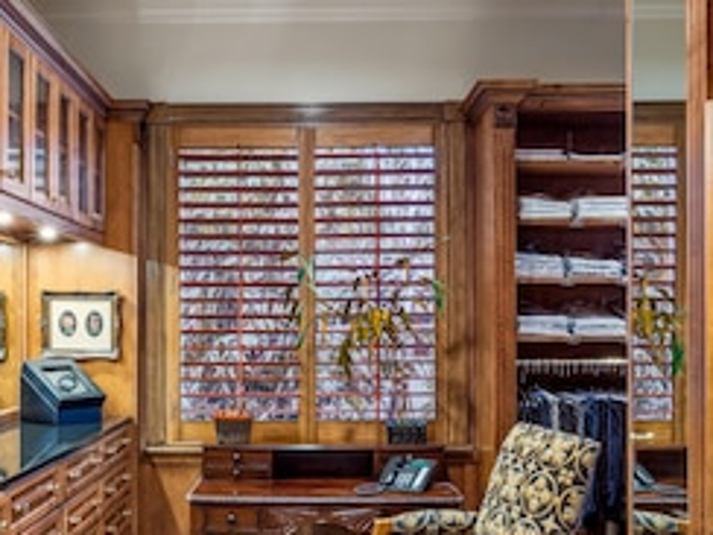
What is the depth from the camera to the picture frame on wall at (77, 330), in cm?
420.3
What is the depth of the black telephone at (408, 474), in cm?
396.5
